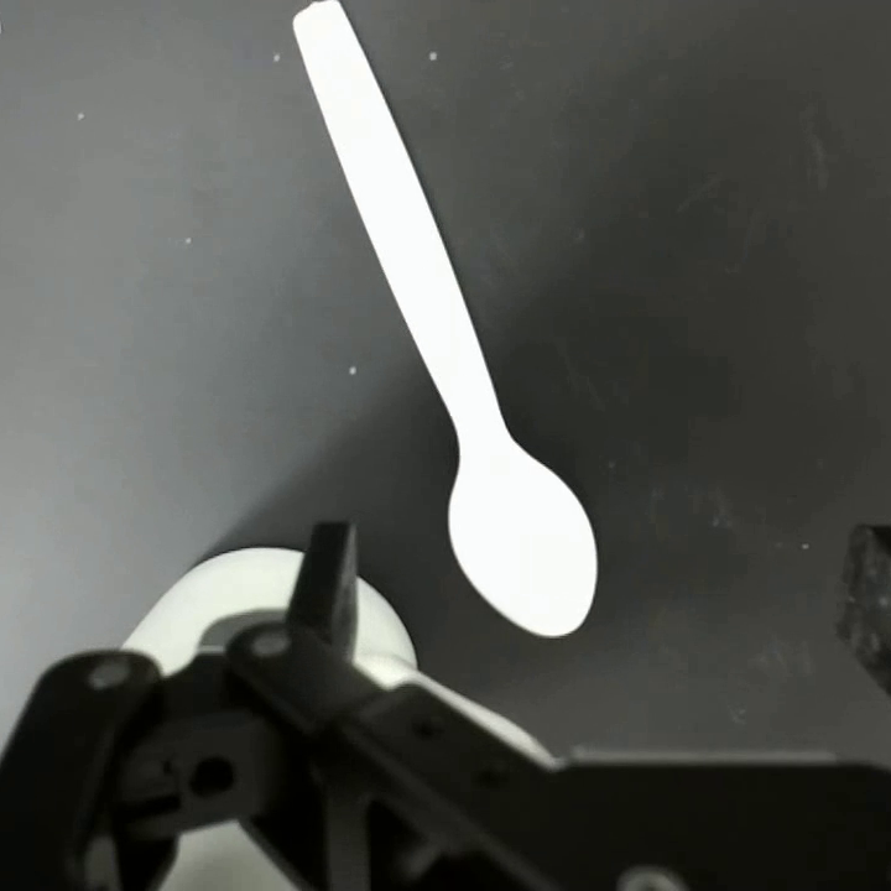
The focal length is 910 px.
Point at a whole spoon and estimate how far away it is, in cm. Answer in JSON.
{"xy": [412, 260], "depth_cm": 18.8}
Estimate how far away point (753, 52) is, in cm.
16.6
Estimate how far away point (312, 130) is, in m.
0.180
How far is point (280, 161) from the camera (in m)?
0.183
